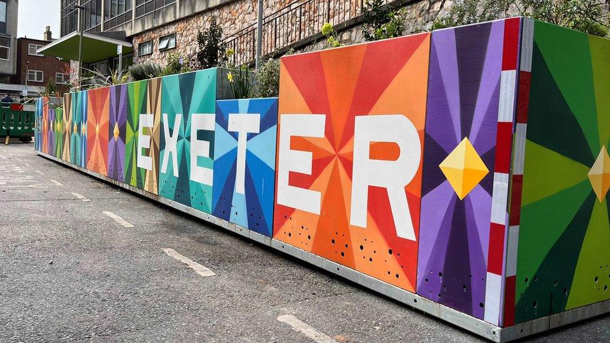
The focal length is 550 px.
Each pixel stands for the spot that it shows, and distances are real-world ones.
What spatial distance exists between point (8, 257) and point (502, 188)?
14.2ft

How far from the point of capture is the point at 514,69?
10.6 ft

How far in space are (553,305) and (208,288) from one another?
2.48 meters

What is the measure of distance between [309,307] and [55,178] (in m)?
9.53

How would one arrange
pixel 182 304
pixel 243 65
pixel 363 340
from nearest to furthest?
pixel 363 340, pixel 182 304, pixel 243 65

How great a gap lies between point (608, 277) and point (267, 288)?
2.51 meters

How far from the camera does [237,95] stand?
6.92 meters

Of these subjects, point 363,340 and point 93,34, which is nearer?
point 363,340

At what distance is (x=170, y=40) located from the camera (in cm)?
2438

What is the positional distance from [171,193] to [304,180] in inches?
136

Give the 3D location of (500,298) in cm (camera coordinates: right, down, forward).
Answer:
(115, 75, 324)

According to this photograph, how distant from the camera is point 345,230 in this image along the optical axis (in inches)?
177

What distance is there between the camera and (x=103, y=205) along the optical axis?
8359mm

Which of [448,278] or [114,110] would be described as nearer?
[448,278]

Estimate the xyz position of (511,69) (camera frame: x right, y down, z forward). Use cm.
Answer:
(121, -60, 323)

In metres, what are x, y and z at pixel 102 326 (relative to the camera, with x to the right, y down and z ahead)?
(-1.26, 0.97, 3.43)

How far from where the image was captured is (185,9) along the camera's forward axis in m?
23.0

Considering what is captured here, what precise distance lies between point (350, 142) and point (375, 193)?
20.4 inches

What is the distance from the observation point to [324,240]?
4766 mm

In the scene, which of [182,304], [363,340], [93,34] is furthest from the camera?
[93,34]

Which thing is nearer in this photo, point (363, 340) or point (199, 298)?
point (363, 340)

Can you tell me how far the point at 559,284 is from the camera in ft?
11.7

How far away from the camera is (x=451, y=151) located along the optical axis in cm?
361
